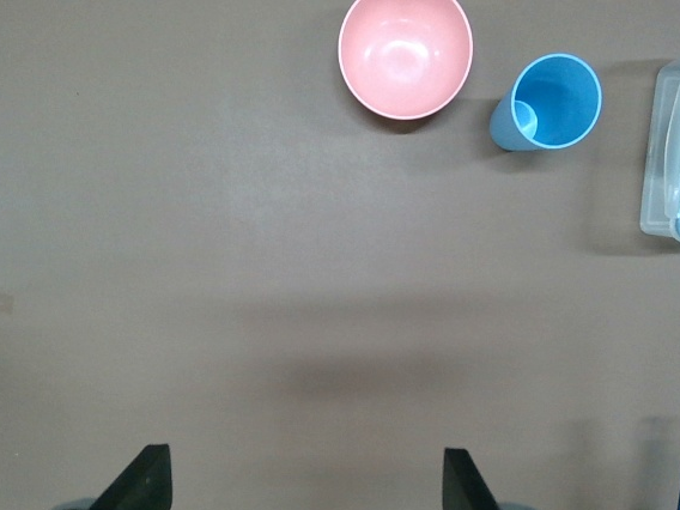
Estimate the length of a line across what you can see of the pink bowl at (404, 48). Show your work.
Real span ≈ 13.3 cm
Edge pixels: (339, 59), (471, 59)
Span in pixels = 471 - 339 = 132 px
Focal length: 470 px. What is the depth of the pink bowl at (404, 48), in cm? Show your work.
Depth = focal length * real span / span in pixels = 470 * 13.3 / 132 = 47.4 cm
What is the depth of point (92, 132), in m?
0.523
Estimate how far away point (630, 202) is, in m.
0.543
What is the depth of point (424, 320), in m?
0.560
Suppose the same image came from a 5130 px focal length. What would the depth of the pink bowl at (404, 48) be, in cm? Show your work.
Depth = focal length * real span / span in pixels = 5130 * 13.3 / 132 = 516.9 cm
